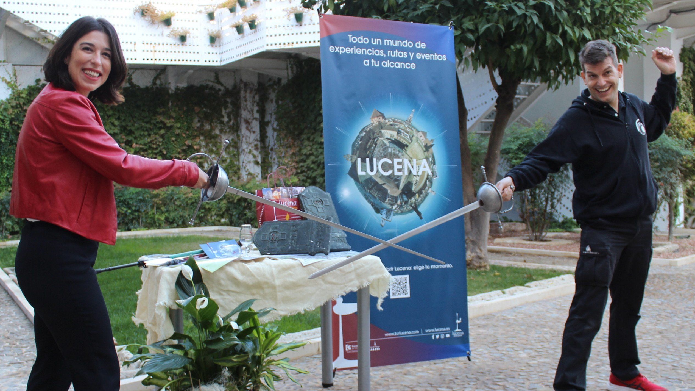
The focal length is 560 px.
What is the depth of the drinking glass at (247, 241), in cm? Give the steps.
Endpoints: (244, 224), (247, 254)
Actual span ≈ 16.9 cm
Apparent span = √((247 − 244)² + (254 − 224)²) = 30 px
Depth = focal length × actual span / apparent span = 560 × 16.9 / 30 = 315.5 cm
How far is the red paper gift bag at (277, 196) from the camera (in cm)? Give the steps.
Endpoints: (280, 165), (280, 220)
Actual span ≈ 30.9 cm
Apparent span = 220 − 165 = 55 px
Depth = focal length × actual span / apparent span = 560 × 30.9 / 55 = 314.6 cm
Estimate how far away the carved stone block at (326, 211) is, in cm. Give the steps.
Endpoints: (309, 186), (335, 251)
Actual span ≈ 39.1 cm
Apparent span = √((335 − 309)² + (251 − 186)²) = 70 px
Depth = focal length × actual span / apparent span = 560 × 39.1 / 70 = 312.8 cm
